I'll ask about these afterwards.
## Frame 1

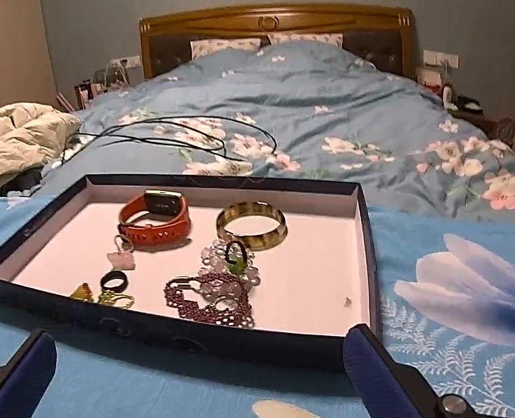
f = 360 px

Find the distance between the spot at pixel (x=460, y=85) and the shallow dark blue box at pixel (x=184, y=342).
The spot at pixel (x=460, y=85) and the shallow dark blue box at pixel (x=184, y=342) are 2493 mm apart.
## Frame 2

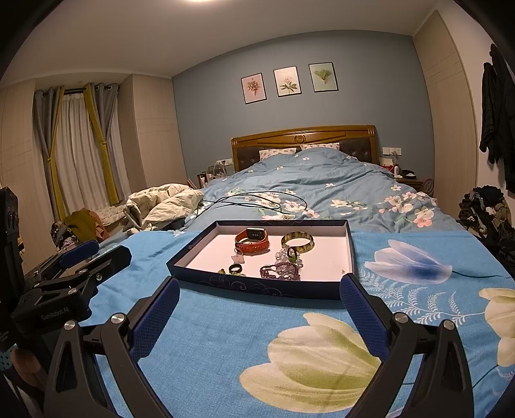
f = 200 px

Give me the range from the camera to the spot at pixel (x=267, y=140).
The spot at pixel (x=267, y=140) is at a depth of 2296 mm.
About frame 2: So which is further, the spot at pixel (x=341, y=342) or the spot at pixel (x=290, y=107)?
Of the pair the spot at pixel (x=341, y=342) and the spot at pixel (x=290, y=107), the one farther out is the spot at pixel (x=290, y=107).
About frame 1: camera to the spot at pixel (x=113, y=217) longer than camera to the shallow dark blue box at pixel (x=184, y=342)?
yep
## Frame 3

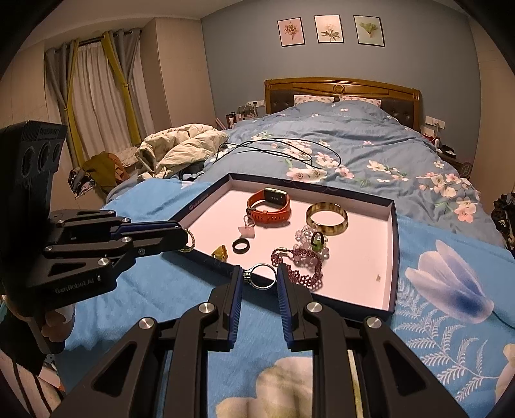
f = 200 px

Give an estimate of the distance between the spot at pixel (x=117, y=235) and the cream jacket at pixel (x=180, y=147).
From the spot at pixel (x=117, y=235) to the cream jacket at pixel (x=180, y=147) it is 831 mm.
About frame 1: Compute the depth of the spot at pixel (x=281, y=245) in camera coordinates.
The z-distance from the camera to the spot at pixel (x=281, y=245) is 293 mm.
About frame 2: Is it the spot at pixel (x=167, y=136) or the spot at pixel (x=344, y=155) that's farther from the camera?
Between the spot at pixel (x=167, y=136) and the spot at pixel (x=344, y=155), the greater distance from the camera belongs to the spot at pixel (x=167, y=136).
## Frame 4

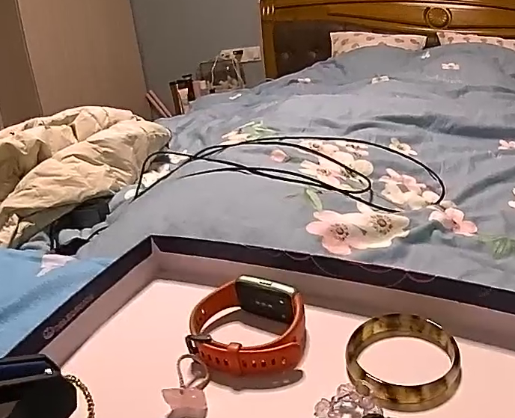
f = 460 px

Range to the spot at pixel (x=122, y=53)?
The camera is separated from the spot at pixel (x=122, y=53) by 2780 mm.
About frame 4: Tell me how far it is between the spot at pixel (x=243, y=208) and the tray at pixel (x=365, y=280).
The straight-line distance between the spot at pixel (x=243, y=208) and the tray at pixel (x=365, y=280) is 316 mm.
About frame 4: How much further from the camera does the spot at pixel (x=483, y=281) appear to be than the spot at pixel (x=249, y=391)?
Relative to the camera, the spot at pixel (x=483, y=281) is deeper than the spot at pixel (x=249, y=391) by 249 mm.
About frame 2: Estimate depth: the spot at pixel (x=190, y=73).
Along the camera's viewing axis, the spot at pixel (x=190, y=73) is 2277 mm out.
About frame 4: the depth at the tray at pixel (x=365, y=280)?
The estimated depth of the tray at pixel (x=365, y=280) from the camera is 266 mm.
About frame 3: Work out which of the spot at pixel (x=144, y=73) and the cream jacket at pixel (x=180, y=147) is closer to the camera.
Of the two, the spot at pixel (x=144, y=73) and the cream jacket at pixel (x=180, y=147), the one nearest the camera is the cream jacket at pixel (x=180, y=147).
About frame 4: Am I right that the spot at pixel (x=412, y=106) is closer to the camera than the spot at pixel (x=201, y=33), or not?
yep
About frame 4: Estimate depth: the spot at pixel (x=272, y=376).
By my estimate, the spot at pixel (x=272, y=376) is 229 mm from the camera.
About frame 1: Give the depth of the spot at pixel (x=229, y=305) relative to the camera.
The spot at pixel (x=229, y=305) is at a depth of 234 mm.
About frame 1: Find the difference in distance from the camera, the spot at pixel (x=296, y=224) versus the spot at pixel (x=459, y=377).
Taking the spot at pixel (x=459, y=377) as the reference, the spot at pixel (x=296, y=224) is farther away by 150 mm.
